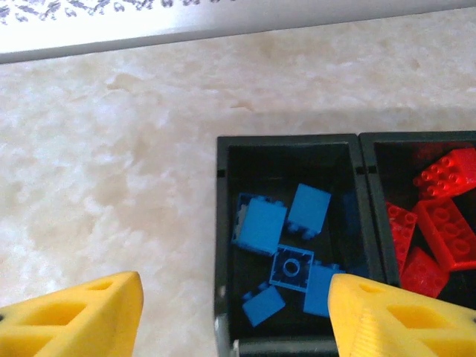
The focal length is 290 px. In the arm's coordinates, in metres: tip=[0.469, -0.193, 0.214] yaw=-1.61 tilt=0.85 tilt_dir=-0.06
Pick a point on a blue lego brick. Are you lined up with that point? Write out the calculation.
Blue lego brick: pixel (291, 263)
Spot straight below the gripper: (231, 296)
Offset right in the picture ≈ 0.052 m
Offset up in the picture ≈ 0.027 m
Picture right, in the arm's axes = (cos(yaw), sin(yaw)) = (cos(-1.61), sin(-1.61)) = (-0.039, -0.999)
Picture up, in the arm's axes = (-sin(yaw), cos(yaw)) = (0.999, -0.039)
Move = offset right * picture right + offset up * picture up = 0.052 * (-0.039, -0.999) + 0.027 * (0.999, -0.039) = (0.025, -0.053) m
New position = tip + move = (0.469, -0.193) + (0.025, -0.053) = (0.494, -0.246) m
Length of the move = sqrt(0.025^2 + (-0.053)^2) = 0.059 m
Lined up (within 0.02 m)? 0.059 >= 0.02, so no
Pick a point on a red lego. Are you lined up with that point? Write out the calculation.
Red lego: pixel (450, 178)
Spot straight below the gripper: (231, 296)
Offset right in the picture ≈ 0.194 m
Offset up in the picture ≈ 0.099 m
Picture right, in the arm's axes = (cos(yaw), sin(yaw)) = (cos(-1.61), sin(-1.61)) = (-0.039, -0.999)
Picture up, in the arm's axes = (-sin(yaw), cos(yaw)) = (0.999, -0.039)
Move = offset right * picture right + offset up * picture up = 0.194 * (-0.039, -0.999) + 0.099 * (0.999, -0.039) = (0.091, -0.198) m
New position = tip + move = (0.469, -0.193) + (0.091, -0.198) = (0.560, -0.391) m
Length of the move = sqrt(0.091^2 + (-0.198)^2) = 0.218 m
Lined up (within 0.02 m)? 0.218 >= 0.02, so no
